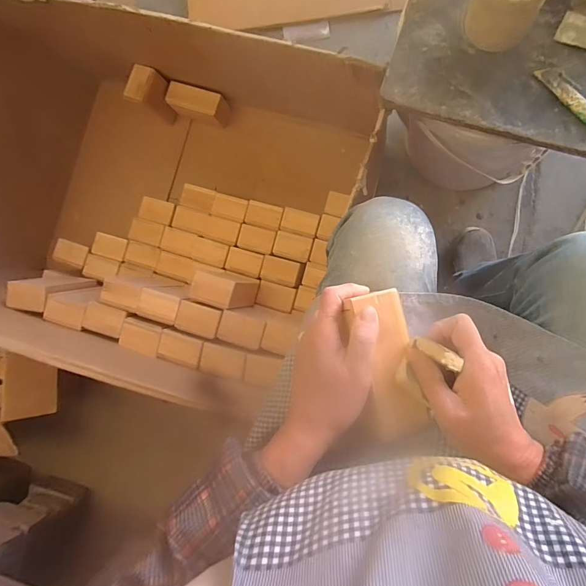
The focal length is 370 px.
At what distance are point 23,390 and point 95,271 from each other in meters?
0.268

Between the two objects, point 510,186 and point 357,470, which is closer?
point 357,470

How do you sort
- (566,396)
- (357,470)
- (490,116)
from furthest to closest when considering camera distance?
(490,116), (566,396), (357,470)

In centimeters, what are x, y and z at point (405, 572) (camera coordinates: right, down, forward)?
(5.3, 12.6, 17.9)

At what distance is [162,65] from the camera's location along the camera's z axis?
817 millimetres

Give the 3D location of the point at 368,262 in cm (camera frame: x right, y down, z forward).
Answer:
(8.5, -3.5, 40.2)

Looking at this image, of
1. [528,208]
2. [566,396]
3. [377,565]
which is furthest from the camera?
[528,208]

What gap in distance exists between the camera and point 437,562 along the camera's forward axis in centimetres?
17.6

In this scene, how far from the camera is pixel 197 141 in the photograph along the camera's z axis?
2.999 ft

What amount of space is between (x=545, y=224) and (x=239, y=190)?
0.704m

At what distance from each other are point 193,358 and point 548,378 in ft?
1.715

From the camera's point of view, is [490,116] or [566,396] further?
[490,116]

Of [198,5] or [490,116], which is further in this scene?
[198,5]

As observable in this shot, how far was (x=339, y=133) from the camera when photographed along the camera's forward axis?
84.9cm

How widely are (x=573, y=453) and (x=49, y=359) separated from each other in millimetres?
664

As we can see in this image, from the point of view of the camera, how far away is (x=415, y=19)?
44.5 centimetres

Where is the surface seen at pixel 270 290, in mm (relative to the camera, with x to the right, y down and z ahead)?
(-41, -11, 767)

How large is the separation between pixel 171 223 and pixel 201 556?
665mm

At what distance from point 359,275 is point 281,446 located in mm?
185

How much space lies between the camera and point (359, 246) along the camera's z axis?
40.6 centimetres

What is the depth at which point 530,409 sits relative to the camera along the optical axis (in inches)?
14.74

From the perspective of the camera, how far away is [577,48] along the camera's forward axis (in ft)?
1.288

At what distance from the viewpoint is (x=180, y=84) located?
33.40 inches
